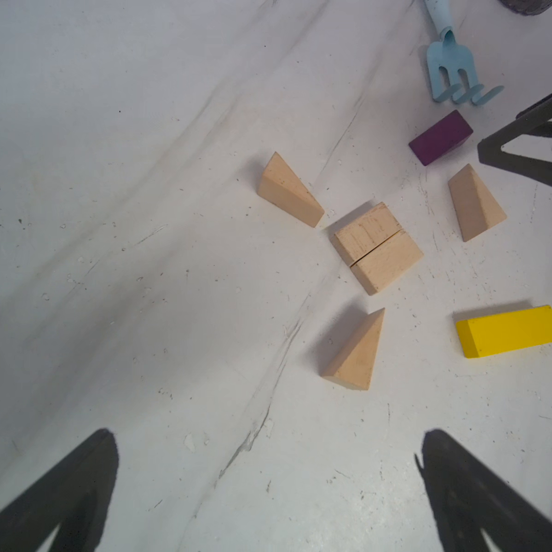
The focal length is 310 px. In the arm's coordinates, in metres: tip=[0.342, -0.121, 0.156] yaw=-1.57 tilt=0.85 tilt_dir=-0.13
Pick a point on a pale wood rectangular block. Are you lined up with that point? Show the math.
Pale wood rectangular block: pixel (364, 234)
Spot straight below the gripper: (244, 421)
Gap right in the image: about 0.098 m
Gap up in the image: about 0.139 m
Image right, in the arm's axes = (cos(yaw), sin(yaw)) = (cos(-1.57), sin(-1.57)) = (0.001, -1.000)
Image up, in the arm's axes = (-sin(yaw), cos(yaw)) = (1.000, 0.001)
Move = gap right * image right + gap up * image up = 0.098 * (0.001, -1.000) + 0.139 * (1.000, 0.001) = (0.139, -0.098) m
Target = tip + move = (0.342, -0.121) + (0.139, -0.098) = (0.481, -0.219) m
Length of the move = sqrt(0.139^2 + (-0.098)^2) = 0.170 m
Lined up (within 0.02 m)? 0.170 >= 0.02, so no
